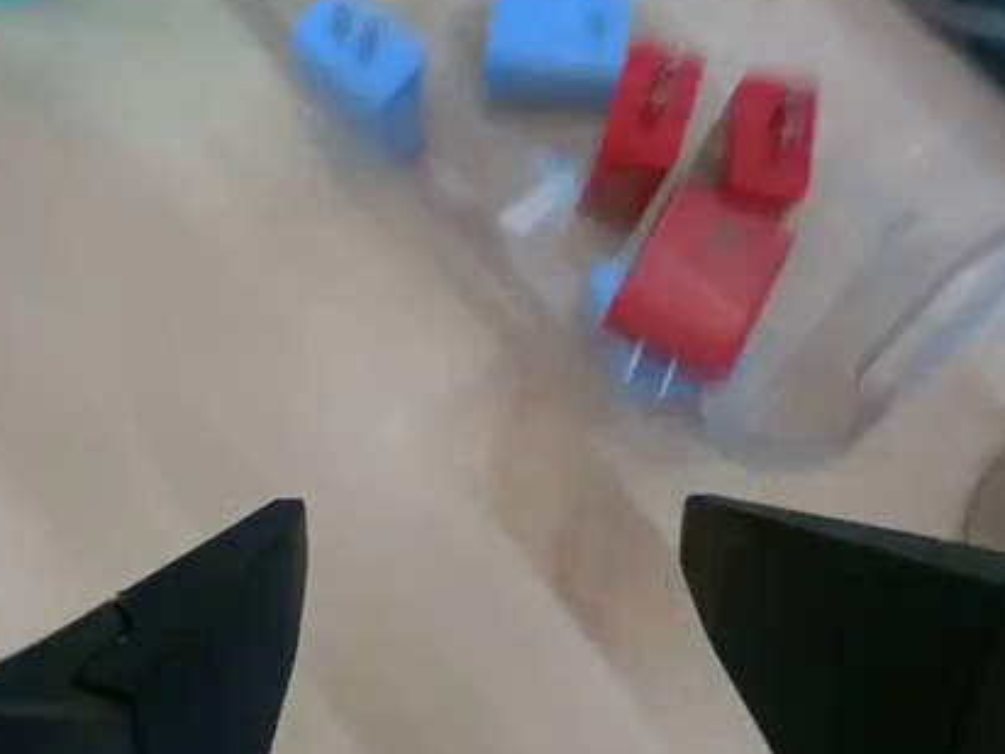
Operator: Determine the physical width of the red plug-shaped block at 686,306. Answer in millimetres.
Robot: Something like 44 mm.
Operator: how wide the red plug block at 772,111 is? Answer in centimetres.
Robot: 3.0 cm
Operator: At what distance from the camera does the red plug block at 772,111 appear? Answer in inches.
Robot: Roughly 10.9 in.
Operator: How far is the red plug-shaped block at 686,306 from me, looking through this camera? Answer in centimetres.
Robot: That's 26.6 cm.
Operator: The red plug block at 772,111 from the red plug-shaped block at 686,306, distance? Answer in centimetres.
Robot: Straight line: 7.8 cm.
